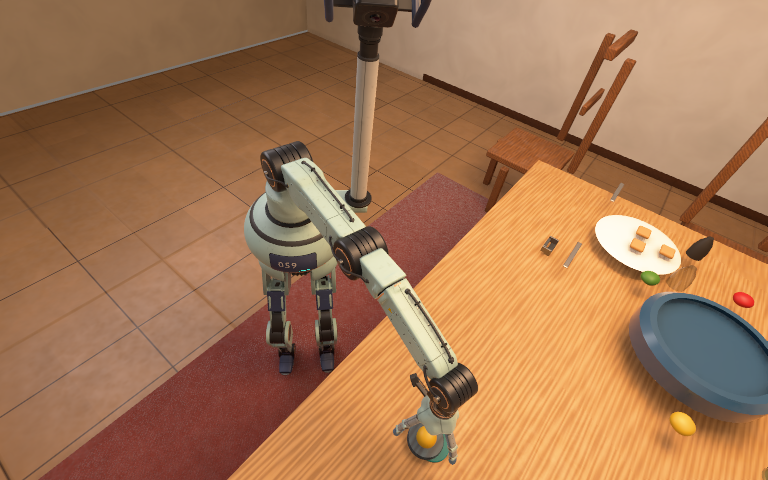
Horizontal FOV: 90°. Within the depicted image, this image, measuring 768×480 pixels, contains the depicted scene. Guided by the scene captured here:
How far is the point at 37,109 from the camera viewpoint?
320.7cm

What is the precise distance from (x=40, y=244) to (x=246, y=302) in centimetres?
130.4

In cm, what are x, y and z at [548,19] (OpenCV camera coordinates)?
(139.2, -186.6, 325.1)

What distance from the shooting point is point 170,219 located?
2489 mm

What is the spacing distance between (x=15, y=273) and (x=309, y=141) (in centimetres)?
207.5

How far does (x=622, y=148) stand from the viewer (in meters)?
3.413

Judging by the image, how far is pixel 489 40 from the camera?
3.645 meters

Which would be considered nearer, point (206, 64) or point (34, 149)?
point (34, 149)

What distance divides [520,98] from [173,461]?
3.842 m

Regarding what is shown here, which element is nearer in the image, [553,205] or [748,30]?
[553,205]

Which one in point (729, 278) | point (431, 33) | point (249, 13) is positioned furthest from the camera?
point (249, 13)

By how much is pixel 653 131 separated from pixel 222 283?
3.514 metres

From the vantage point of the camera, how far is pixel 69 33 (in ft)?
10.511

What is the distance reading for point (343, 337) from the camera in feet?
6.572

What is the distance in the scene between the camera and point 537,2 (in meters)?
3.236

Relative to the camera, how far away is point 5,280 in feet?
6.775

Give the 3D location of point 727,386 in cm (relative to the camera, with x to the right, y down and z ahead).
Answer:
(95.3, 40.6, 106.6)

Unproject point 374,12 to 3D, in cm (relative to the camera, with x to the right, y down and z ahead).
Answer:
(-1.9, -45.3, 76.5)

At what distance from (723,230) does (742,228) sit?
0.190 m

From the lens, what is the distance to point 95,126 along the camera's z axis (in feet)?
10.233

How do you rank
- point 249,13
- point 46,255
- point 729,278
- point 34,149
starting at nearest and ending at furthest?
point 729,278
point 46,255
point 34,149
point 249,13

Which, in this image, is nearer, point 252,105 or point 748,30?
point 748,30

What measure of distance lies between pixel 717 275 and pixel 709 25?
2170 millimetres
